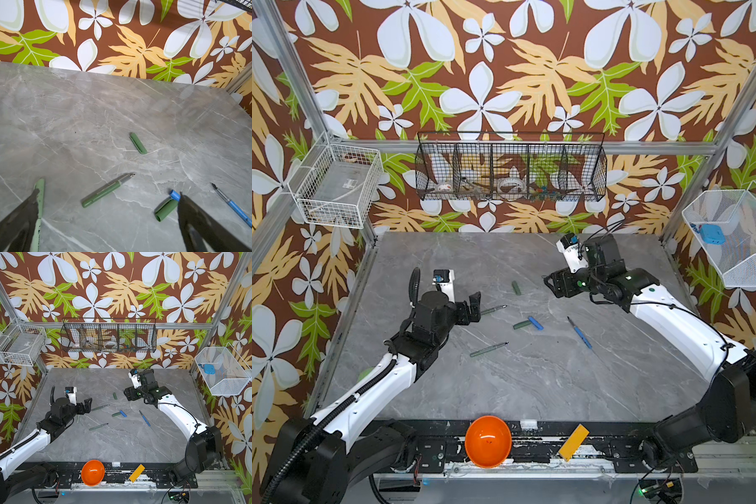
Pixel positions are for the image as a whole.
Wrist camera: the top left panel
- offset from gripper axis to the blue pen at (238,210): right 29.5cm, then down 21.5cm
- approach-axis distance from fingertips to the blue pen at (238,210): 13.7cm
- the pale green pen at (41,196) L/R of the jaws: left
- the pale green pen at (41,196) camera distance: 23.9cm
